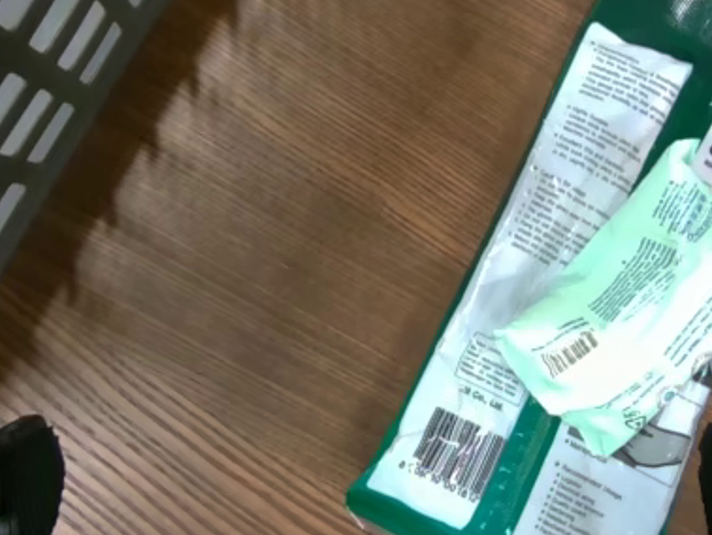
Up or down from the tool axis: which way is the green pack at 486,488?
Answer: The gripper should go down.
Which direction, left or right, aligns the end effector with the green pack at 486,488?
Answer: Right, I think.
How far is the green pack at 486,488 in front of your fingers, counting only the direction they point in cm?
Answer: Around 12.2cm forward.
